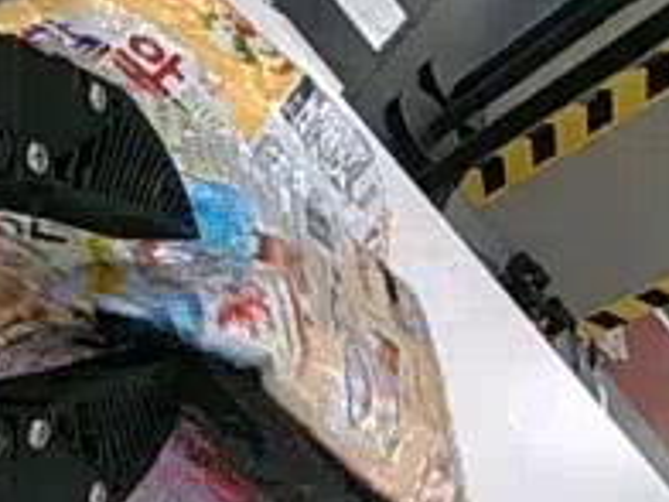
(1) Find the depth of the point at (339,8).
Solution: The camera is 2280 mm from the point at (339,8).
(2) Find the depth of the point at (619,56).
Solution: The camera is 1243 mm from the point at (619,56).
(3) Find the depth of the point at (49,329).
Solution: The camera is 234 mm from the point at (49,329).
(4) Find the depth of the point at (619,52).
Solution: The camera is 1241 mm from the point at (619,52).
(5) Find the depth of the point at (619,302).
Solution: The camera is 2330 mm from the point at (619,302).
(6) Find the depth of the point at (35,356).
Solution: The camera is 236 mm from the point at (35,356).
